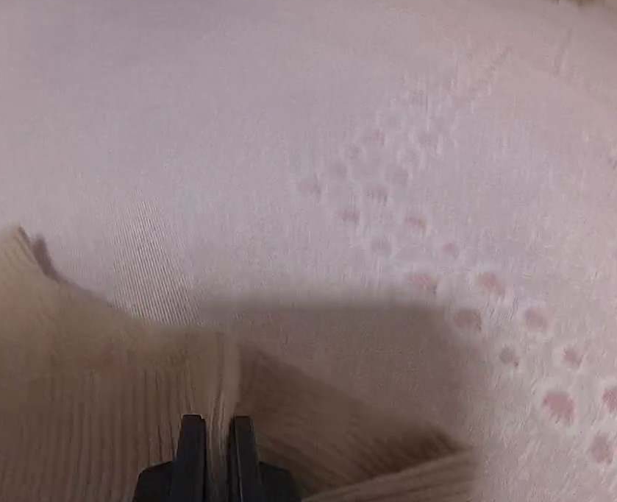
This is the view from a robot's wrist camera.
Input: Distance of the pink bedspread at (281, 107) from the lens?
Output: ~0.278 metres
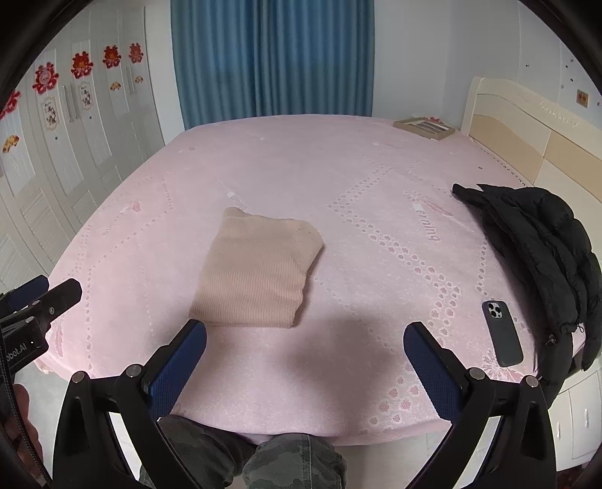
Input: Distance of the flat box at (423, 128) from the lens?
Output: ~1.222 metres
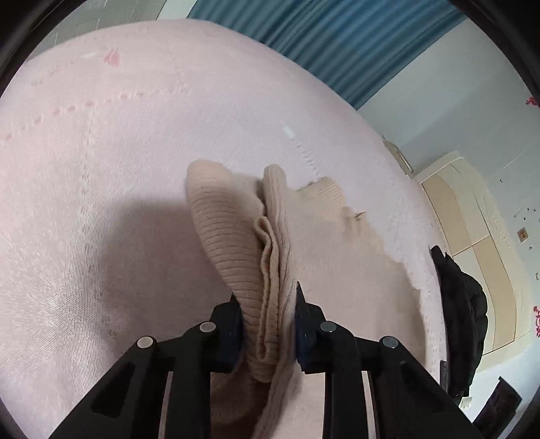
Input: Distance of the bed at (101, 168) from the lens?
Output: ~0.126 metres
